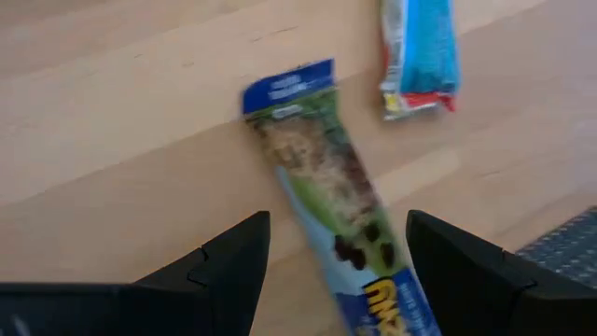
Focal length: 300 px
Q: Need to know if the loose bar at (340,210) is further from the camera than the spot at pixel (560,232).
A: No
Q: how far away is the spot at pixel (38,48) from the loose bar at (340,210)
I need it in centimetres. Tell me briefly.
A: Straight-line distance, the loose bar at (340,210) to the spot at pixel (38,48): 13.4 centimetres.
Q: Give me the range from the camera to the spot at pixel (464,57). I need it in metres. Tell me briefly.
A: Along the camera's viewing axis, the spot at pixel (464,57) is 0.149 metres out.
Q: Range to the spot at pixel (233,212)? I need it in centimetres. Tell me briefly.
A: The camera is separated from the spot at pixel (233,212) by 12.0 centimetres.
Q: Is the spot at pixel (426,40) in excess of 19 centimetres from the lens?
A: No
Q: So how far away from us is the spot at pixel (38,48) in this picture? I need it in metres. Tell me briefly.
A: From the viewpoint of this photo, the spot at pixel (38,48) is 0.119 metres away.
